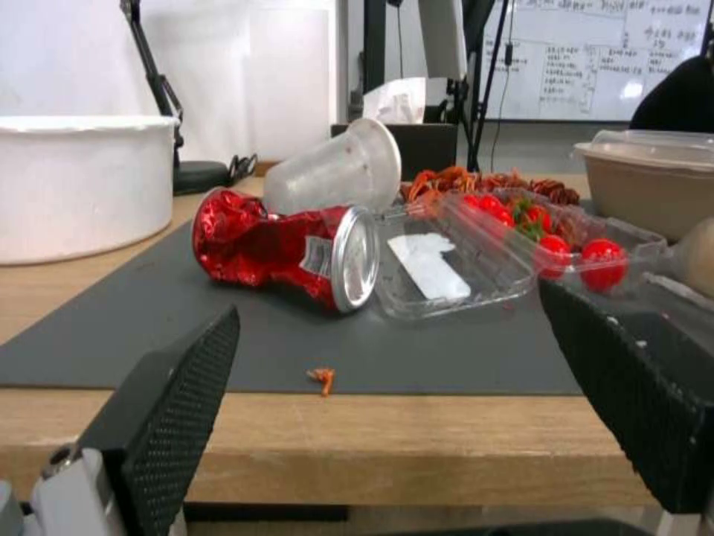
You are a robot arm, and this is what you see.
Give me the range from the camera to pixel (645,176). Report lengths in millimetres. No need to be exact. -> 357 millimeters
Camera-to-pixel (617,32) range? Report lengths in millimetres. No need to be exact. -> 2231 millimeters
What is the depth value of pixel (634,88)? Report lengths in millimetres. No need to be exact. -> 2326 millimeters
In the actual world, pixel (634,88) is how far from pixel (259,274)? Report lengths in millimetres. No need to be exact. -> 2948 millimeters
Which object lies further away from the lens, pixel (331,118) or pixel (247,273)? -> pixel (331,118)
